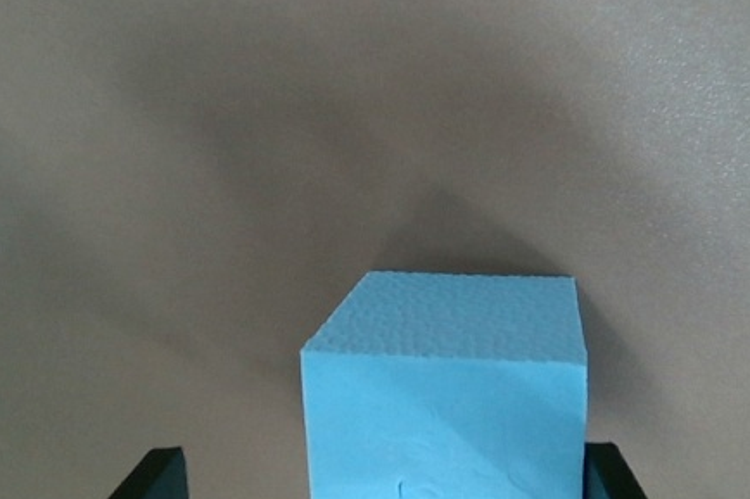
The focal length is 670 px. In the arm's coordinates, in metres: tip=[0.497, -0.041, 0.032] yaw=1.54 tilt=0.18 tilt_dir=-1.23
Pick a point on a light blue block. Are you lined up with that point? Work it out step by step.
Light blue block: pixel (446, 378)
Going straight down, the gripper lands at: (385, 456)
Error right in the image ~ 0.019 m
Error up in the image ~ 0.033 m
Image right, in the arm's axes = (cos(yaw), sin(yaw)) = (cos(1.54), sin(1.54)) = (0.031, 1.000)
Image up, in the arm's axes = (-sin(yaw), cos(yaw)) = (-1.000, 0.031)
Move = error right * image right + error up * image up = 0.019 * (0.031, 1.000) + 0.033 * (-1.000, 0.031) = (-0.032, 0.020) m
Goal = tip + move = (0.497, -0.041) + (-0.032, 0.020) = (0.465, -0.021) m
Length of the move = sqrt((-0.032)**2 + 0.020**2) = 0.038 m
Lined up (within 0.02 m)? 0.038 >= 0.02, so no
